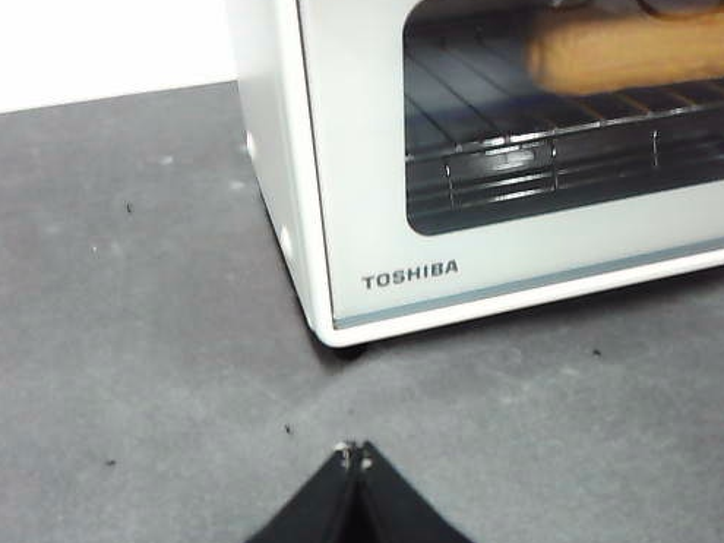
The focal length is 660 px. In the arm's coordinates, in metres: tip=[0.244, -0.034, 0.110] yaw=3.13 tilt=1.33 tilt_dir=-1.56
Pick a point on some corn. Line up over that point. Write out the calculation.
Corn: pixel (664, 47)
Spot straight below the gripper: below the picture
Error right in the picture ≈ 0.115 m
Error up in the picture ≈ 0.175 m
Picture right, in the arm's axes = (cos(yaw), sin(yaw)) = (cos(3.13), sin(3.13)) = (-1.000, 0.012)
Picture up, in the arm's axes = (-sin(yaw), cos(yaw)) = (-0.012, -1.000)
Move = error right × picture right + error up × picture up = 0.115 × (-1.000, 0.012) + 0.175 × (-0.012, -1.000) = (-0.117, -0.174) m
Target = tip + move = (0.244, -0.034) + (-0.117, -0.174) = (0.127, -0.208) m
Distance to move = √((-0.117)² + (-0.174)²) = 0.210 m
Lined up to begin with (within 0.02 m)? 0.210 ≥ 0.02, so no
